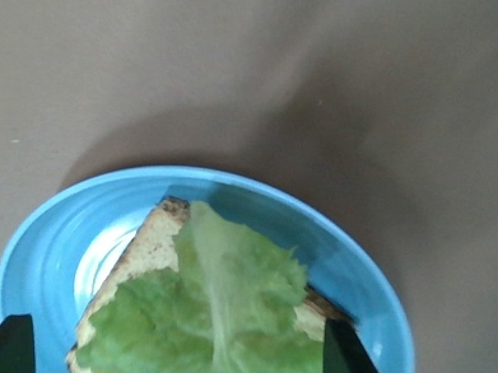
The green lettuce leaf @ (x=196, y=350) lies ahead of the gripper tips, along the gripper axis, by 2.7 cm.
